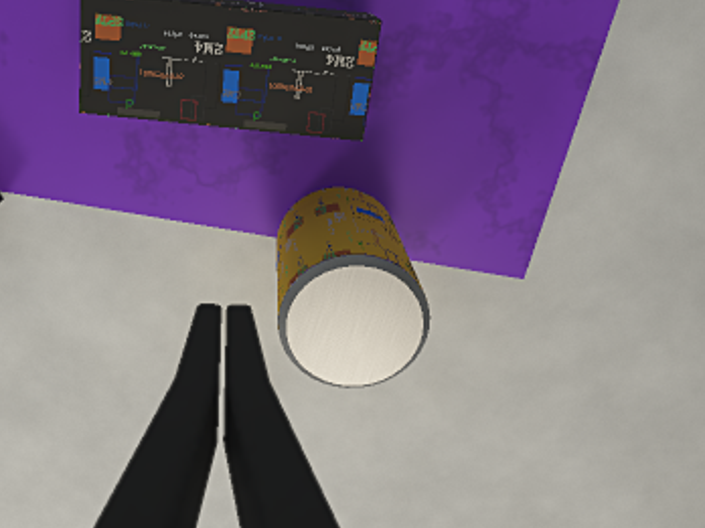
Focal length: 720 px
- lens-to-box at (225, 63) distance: 361 millimeters
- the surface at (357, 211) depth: 401 millimeters
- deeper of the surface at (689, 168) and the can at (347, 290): the surface at (689, 168)
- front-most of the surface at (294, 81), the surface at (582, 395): the surface at (294, 81)
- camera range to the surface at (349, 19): 360 millimeters
